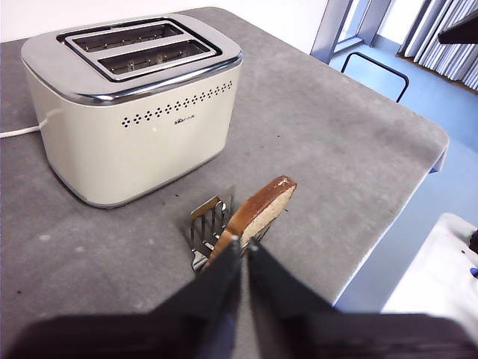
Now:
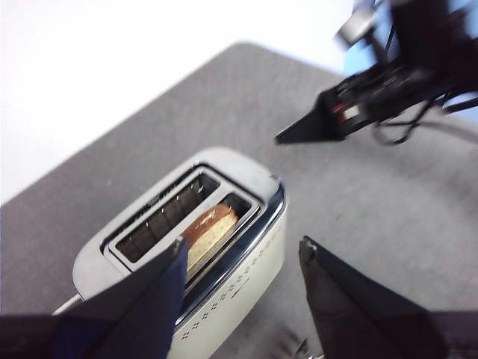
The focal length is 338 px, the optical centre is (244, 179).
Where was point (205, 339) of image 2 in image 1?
[139, 157]
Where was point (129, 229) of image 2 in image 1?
[88, 35]
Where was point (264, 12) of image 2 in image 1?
out of view
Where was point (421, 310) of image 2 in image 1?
on the gripper
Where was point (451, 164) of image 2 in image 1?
[378, 123]
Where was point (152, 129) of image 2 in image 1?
hidden
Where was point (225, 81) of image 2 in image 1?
hidden
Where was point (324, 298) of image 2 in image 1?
on the gripper
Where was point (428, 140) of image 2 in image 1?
[362, 106]
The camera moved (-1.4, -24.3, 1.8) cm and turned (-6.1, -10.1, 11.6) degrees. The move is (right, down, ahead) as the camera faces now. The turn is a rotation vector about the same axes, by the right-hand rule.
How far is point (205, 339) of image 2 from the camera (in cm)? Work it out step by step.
Same point in image 1: (139, 157)
Lens distortion: small
Without the rotation = (139, 157) rotated by (6.1, 10.1, -11.6) degrees = (195, 137)
Parallax in y = 137 - 339 = -202 px
Pixels from centre = 137 - 179 = -42 px
Depth = (focal length × move down - pixels from centre × move ahead) / parallax = (338 × (-24.3) - (-42) × 1.8) / (-202) = (-8213.4 - (-75.6)) / (-202) = -8137.8 / (-202) = 40.3 cm
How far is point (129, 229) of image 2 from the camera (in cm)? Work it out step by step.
Same point in image 1: (88, 35)
Lens distortion: small
Without the rotation = (88, 35) rotated by (6.1, 10.1, -11.6) degrees = (122, 31)
Parallax in y = 31 - 229 = -198 px
Pixels from centre = 31 - 179 = -148 px
Depth = (focal length × move down - pixels from centre × move ahead) / parallax = (338 × (-24.3) - (-148) × 1.8) / (-198) = (-8213.4 - (-266.4)) / (-198) = -7947 / (-198) = 40.1 cm
